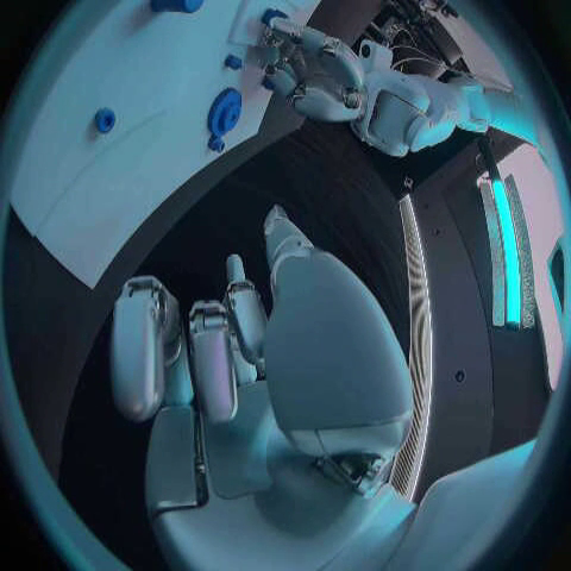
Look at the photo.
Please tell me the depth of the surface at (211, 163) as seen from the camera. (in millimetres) 239 mm
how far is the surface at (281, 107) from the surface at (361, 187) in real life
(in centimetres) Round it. 144 cm
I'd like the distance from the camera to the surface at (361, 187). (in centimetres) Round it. 141 cm
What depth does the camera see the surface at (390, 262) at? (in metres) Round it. 1.29 m
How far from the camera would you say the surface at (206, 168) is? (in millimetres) 236 mm
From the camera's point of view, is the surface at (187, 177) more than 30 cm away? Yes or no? No
